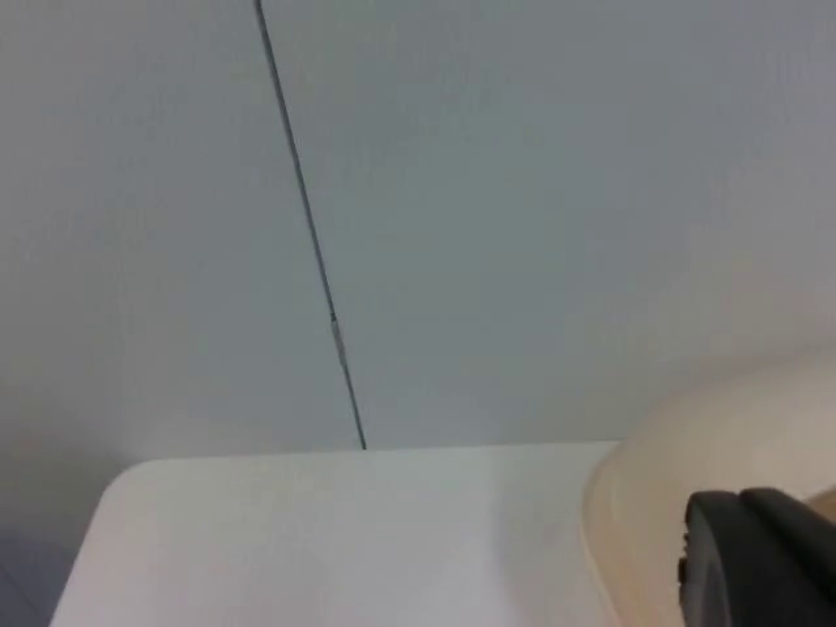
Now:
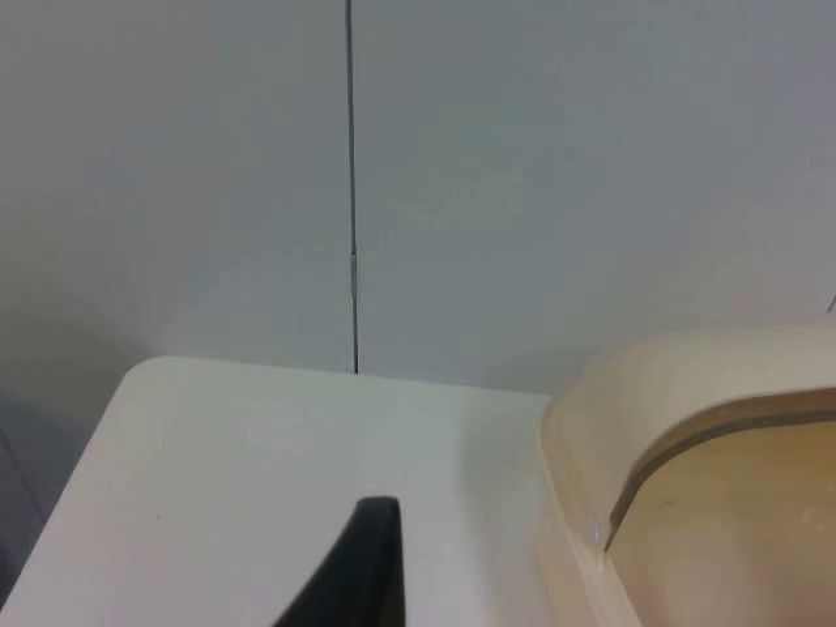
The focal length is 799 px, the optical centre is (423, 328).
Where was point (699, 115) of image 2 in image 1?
[722, 93]
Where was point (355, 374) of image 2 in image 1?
[362, 450]
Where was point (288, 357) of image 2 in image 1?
[281, 442]
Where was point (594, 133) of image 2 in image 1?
[594, 136]
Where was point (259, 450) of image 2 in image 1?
[258, 563]
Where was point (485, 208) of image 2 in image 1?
[476, 244]
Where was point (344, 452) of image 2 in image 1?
[358, 551]
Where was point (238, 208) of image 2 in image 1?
[187, 288]
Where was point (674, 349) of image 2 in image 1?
[743, 411]
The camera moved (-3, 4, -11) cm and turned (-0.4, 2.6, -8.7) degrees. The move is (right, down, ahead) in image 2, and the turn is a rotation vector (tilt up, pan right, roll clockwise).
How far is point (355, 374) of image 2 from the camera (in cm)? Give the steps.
In image 1: (362, 450)
Lens distortion: small
Corrected for the turn = (362, 450) rotated by (0.4, -2.6, 8.7) degrees = (308, 431)
Disparity in y = 431 − 374 = 57 px
Pixels from centre = 431 − 328 = 103 px
Depth = (focal length × move down − pixels from centre × move ahead) / disparity = (799 × 4 − 103 × (-11)) / 57 = (3196 − (-1133)) / 57 = 4329 / 57 = 75.9 cm
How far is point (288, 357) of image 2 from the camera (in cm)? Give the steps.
In image 1: (281, 442)
Lens distortion: small
Corrected for the turn = (281, 442) rotated by (0.4, -2.6, 8.7) degrees = (228, 412)
Disparity in x = 228 − 288 = -60 px
Pixels from centre = 228 − 423 = -195 px
Depth = (focal length × move right − pixels from centre × move ahead) / disparity = (799 × (-3) − (-195) × (-11)) / (-60) = (-2397 − 2145) / (-60) = -4542 / (-60) = 75.7 cm
